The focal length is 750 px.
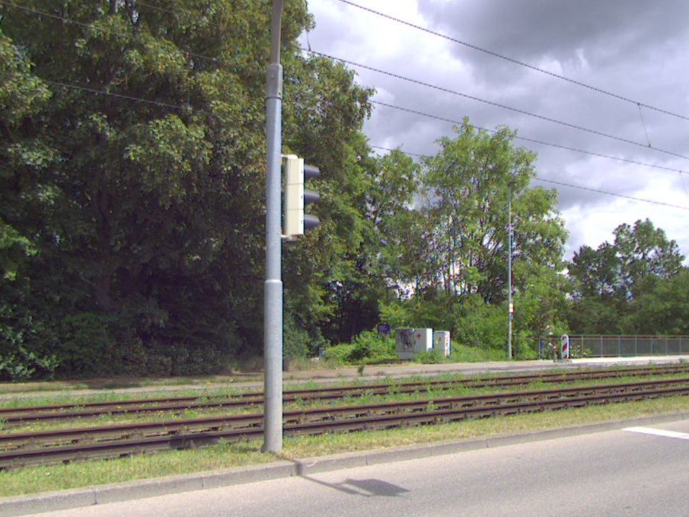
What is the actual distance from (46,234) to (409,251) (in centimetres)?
2315

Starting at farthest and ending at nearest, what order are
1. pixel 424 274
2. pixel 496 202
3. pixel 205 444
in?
pixel 424 274
pixel 496 202
pixel 205 444

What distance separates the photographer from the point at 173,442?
8245 mm

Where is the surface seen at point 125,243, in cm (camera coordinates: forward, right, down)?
(2170, -651, -44)

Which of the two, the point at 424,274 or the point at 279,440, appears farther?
the point at 424,274

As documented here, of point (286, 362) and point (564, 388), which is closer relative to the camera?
point (564, 388)

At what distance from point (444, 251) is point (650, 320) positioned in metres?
29.3

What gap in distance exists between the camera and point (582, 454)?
8.36 m

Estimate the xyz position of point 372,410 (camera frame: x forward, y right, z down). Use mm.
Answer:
(12945, 462, 2516)

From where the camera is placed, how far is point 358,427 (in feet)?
30.0

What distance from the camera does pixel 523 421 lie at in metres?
10.1

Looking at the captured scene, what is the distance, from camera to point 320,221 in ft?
83.4

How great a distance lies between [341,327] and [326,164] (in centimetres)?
2462

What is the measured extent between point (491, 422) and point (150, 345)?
50.5 ft

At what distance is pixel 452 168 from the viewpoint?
141 feet

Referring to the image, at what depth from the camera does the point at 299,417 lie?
11.9 metres

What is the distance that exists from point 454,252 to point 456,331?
5734 millimetres

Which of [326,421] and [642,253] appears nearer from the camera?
[326,421]

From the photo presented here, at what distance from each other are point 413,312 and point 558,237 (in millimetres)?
9431

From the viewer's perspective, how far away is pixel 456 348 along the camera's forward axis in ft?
116

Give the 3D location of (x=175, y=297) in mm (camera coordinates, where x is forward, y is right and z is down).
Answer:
(23771, -5481, 1202)

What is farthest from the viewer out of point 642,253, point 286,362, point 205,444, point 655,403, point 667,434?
point 642,253

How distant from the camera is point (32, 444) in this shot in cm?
787
